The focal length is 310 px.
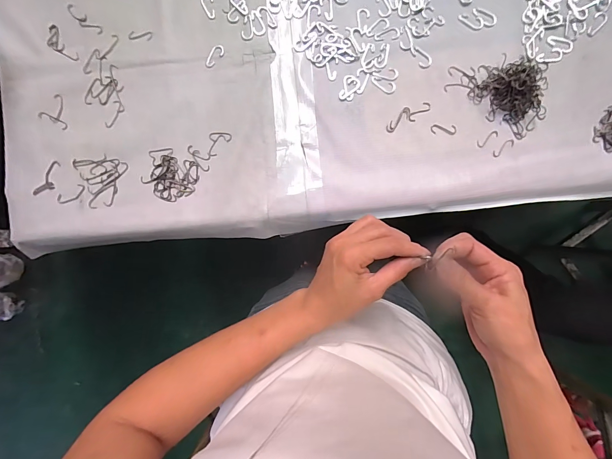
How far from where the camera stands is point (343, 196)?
0.455 meters

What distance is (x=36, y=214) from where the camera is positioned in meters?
0.475

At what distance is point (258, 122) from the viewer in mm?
466

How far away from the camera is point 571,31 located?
0.439m

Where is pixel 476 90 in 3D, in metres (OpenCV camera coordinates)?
(0.245, -0.201, 0.446)

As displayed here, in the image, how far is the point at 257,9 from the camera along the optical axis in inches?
18.36

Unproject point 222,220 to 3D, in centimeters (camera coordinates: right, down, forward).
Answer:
(-12.4, -1.4, 47.3)

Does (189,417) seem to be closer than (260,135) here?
Yes

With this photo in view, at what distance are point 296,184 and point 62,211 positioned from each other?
13.72 inches

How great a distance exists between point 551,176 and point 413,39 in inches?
11.04

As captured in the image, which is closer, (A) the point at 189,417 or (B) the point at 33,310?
(A) the point at 189,417

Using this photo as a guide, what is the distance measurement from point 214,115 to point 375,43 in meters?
0.257

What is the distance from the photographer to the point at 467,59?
44.8 centimetres

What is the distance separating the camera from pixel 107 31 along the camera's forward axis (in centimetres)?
47.8

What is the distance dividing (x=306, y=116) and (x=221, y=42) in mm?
171

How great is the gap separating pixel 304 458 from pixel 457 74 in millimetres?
498

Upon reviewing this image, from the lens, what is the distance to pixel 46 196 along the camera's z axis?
471 millimetres

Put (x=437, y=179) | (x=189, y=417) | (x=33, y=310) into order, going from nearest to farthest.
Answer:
(x=189, y=417) → (x=437, y=179) → (x=33, y=310)

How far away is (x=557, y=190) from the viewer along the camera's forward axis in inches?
17.57

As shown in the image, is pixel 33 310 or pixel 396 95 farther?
pixel 33 310

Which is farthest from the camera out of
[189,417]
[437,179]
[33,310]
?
[33,310]

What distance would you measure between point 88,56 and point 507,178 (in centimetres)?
64.5

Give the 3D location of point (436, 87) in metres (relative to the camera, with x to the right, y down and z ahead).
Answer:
(0.190, -0.205, 0.451)
